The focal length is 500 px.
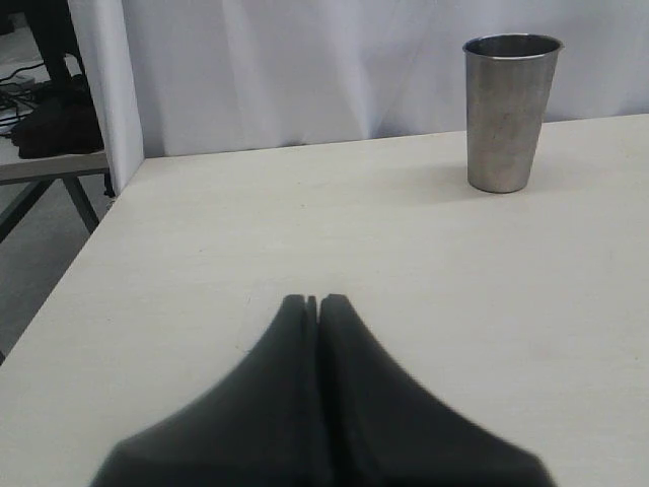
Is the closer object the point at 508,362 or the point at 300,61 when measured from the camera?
the point at 508,362

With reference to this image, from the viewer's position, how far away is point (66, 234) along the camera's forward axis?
2.168 metres

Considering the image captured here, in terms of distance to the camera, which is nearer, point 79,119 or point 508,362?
point 508,362

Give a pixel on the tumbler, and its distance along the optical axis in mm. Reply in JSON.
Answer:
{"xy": [507, 112], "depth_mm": 477}

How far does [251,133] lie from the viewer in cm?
68.6

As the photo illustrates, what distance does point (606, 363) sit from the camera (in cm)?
32.9

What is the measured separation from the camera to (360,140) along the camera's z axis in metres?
0.682

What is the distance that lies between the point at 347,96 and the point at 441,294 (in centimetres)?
34.5

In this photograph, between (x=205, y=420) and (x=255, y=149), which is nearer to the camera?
(x=205, y=420)

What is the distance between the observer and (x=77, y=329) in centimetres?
41.3

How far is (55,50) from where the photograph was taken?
0.849 metres

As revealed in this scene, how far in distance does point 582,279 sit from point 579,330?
0.195 feet

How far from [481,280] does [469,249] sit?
0.147ft

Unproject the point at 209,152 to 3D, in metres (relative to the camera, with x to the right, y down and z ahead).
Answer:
(-0.159, -0.096, 0.701)

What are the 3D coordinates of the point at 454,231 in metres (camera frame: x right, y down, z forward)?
(0.126, 0.010, 0.475)

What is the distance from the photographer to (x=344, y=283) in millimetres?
426

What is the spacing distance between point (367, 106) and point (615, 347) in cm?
42.7

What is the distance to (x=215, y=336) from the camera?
389 mm
